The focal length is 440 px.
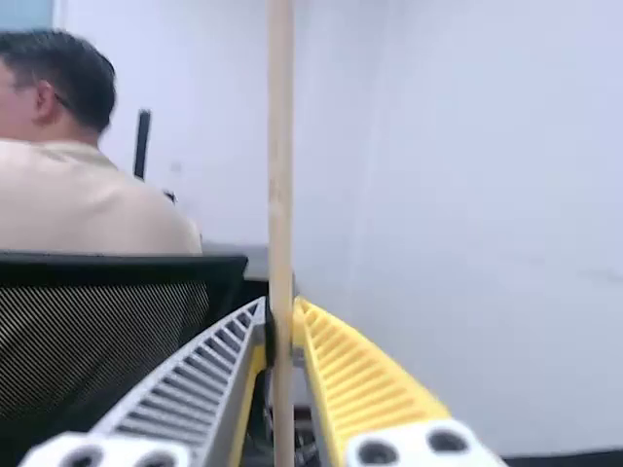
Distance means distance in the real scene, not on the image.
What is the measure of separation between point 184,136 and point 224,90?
0.28 meters

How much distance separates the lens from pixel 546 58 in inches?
32.14

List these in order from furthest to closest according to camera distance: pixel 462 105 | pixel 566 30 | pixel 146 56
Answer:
pixel 146 56
pixel 462 105
pixel 566 30

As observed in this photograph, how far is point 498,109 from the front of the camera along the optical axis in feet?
3.01

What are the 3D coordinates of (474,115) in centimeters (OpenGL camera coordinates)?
(38.1, 24.7, -97.4)

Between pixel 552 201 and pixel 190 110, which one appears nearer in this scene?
pixel 552 201

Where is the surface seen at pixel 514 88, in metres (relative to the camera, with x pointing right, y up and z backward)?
(0.423, 0.277, -0.880)

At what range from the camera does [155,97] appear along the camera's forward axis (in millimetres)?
2011

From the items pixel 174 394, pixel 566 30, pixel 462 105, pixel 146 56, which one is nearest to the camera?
pixel 174 394

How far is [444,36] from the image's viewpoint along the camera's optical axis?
1045mm

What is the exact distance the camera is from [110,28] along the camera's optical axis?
6.503ft

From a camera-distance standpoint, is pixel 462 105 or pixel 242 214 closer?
pixel 462 105

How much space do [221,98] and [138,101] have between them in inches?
14.75

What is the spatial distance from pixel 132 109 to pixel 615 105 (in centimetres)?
185.3

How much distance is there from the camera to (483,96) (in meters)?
0.95

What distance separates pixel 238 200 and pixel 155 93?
606 millimetres

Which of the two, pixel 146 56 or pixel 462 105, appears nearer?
pixel 462 105

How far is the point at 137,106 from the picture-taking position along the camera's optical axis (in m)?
2.02

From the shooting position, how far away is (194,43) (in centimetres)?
198.7

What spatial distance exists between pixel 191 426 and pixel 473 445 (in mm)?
48

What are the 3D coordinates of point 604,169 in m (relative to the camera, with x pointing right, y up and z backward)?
(0.500, 0.096, -0.730)

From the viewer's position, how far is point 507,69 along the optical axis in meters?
0.89

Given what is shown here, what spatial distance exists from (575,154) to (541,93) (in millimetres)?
135
